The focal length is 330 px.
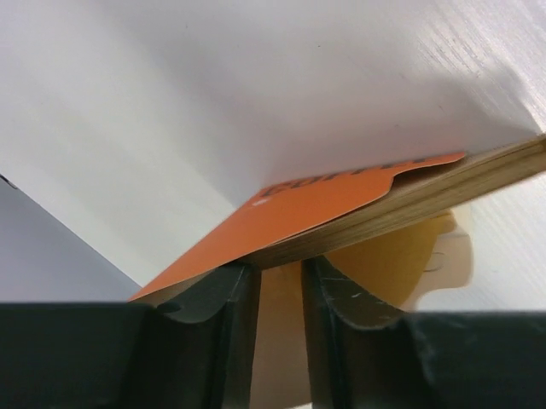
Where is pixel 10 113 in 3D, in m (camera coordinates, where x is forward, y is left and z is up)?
(0.261, 0.211, 0.072)

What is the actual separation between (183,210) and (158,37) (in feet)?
0.404

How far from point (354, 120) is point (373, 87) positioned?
0.066 feet

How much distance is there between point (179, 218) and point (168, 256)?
49 mm

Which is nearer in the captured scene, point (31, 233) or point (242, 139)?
point (242, 139)

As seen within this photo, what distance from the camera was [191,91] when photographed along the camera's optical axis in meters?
0.205

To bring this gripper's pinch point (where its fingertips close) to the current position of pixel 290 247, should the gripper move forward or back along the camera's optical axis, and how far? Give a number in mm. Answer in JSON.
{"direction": "back", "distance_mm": 35}

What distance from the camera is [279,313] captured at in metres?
0.139

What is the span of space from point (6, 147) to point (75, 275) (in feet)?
0.501

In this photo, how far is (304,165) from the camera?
209mm

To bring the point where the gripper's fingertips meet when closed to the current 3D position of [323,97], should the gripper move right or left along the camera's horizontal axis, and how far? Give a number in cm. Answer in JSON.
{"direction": "right", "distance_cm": 2.5}

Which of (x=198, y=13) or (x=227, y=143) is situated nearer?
(x=198, y=13)

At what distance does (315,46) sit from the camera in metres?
0.171

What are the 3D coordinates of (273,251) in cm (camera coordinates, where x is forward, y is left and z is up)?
(11.4, 0.1, -1.6)

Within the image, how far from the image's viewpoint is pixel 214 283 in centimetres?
9.3

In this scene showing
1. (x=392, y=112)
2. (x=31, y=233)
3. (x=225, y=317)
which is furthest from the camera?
(x=31, y=233)

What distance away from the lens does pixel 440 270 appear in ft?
0.724

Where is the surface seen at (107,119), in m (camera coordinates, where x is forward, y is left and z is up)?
(0.236, 0.121, 0.061)

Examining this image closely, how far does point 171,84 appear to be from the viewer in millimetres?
206

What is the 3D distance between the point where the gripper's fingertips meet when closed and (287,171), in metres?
0.077

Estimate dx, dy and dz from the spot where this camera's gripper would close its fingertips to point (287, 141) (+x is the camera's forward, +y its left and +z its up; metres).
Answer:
(0.055, -0.005, 0.058)

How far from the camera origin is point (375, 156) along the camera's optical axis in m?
0.192

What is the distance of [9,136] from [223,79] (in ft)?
0.685

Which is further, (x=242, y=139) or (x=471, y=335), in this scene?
(x=242, y=139)

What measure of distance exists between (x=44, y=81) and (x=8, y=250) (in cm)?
20.6

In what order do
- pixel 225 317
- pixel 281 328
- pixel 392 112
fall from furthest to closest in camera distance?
1. pixel 392 112
2. pixel 281 328
3. pixel 225 317

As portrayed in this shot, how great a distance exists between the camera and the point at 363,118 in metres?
0.183
